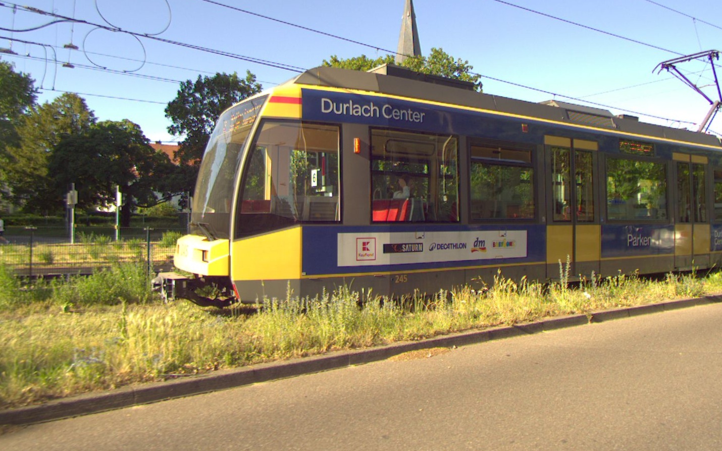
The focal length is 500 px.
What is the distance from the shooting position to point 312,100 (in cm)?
620

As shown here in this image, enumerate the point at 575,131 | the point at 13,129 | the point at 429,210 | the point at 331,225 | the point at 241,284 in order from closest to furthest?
the point at 241,284
the point at 331,225
the point at 429,210
the point at 575,131
the point at 13,129

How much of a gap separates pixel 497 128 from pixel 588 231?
2885mm

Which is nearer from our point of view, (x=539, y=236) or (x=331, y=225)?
(x=331, y=225)

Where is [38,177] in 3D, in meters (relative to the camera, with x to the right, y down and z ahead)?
(-33.60, -4.81, 49.14)

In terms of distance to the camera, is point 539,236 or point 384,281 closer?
point 384,281

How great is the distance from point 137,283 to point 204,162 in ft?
5.40

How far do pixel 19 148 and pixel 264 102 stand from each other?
193 feet

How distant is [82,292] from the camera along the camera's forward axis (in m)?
7.20

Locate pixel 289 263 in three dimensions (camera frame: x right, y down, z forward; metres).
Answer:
(-0.89, 0.45, 6.08)

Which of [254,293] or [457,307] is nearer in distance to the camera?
[254,293]

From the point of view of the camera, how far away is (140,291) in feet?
19.2

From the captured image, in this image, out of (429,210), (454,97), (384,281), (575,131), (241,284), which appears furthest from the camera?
(575,131)

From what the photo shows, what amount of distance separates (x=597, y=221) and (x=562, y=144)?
1.63 metres

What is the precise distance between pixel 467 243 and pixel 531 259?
150 centimetres

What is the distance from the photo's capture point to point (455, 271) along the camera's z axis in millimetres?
7488

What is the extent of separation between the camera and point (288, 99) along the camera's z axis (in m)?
6.06

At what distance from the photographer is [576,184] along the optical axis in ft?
30.4

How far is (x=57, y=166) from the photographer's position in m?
39.5

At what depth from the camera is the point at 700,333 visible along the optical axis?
6.76 m

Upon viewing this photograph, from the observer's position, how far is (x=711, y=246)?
12.2m

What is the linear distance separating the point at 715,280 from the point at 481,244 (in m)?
6.05

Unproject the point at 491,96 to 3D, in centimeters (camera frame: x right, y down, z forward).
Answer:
(213, -205, 834)
